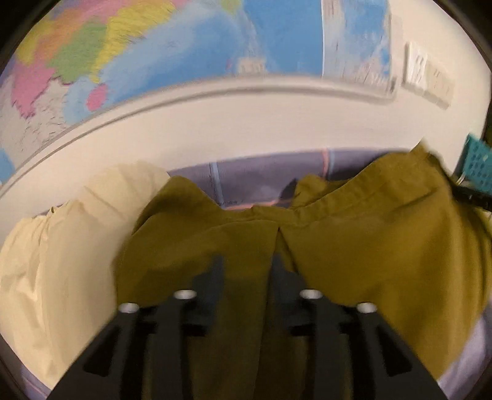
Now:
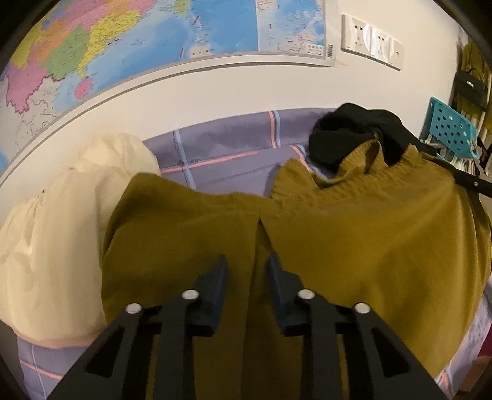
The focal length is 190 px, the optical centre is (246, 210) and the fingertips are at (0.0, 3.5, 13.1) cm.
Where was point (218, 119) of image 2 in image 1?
[265, 154]
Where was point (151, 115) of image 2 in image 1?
[183, 142]
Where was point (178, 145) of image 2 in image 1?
[215, 183]
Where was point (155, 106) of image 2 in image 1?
[189, 130]
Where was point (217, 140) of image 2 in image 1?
[262, 181]
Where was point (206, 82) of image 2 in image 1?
[255, 107]
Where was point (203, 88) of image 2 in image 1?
[252, 115]
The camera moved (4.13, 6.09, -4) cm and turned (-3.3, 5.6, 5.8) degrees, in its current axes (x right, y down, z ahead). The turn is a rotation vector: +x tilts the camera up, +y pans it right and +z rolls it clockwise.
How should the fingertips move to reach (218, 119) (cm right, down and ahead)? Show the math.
Match in image 1: (265, 154)
Lens distortion: too large to triangulate
Estimated depth ≈ 29.4 cm
Right of the camera ≈ -4.8 cm
Down from the camera ≈ -15.4 cm
From the fingertips = (right, down, depth) - fingertips = (-4.8, -15.4, 29.4) - (0.0, 3.5, 13.1) = (-4.8, -18.9, 16.3) cm
Would closing now pinch that exact spot? no
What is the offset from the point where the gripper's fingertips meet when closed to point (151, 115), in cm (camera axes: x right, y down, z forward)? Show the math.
Match in image 1: (183, 142)
Lens distortion: too large to triangulate
Estimated depth ≈ 24.9 cm
Right of the camera ≈ -15.2 cm
Down from the camera ≈ -15.1 cm
From the fingertips = (right, down, depth) - fingertips = (-15.2, -15.1, 24.9) - (0.0, 3.5, 13.1) = (-15.2, -18.6, 11.8) cm
Would closing now pinch that exact spot? no
